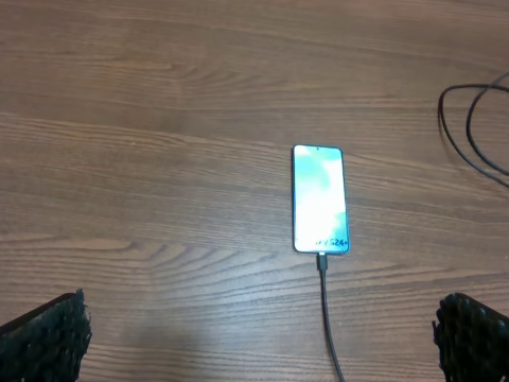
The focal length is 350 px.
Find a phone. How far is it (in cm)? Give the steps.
Pixel: (320, 212)
Opposite edges: (319, 147), (322, 252)
Size in pixels = √((322 − 319)² + (252 − 147)²) = 105 px
Physical size ≈ 15.4 cm
Depth = focal length × physical size ÷ size in pixels = 350 × 15.4 ÷ 105 = 51.3 cm
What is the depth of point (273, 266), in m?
0.447
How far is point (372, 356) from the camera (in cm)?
42.5
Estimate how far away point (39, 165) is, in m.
0.453
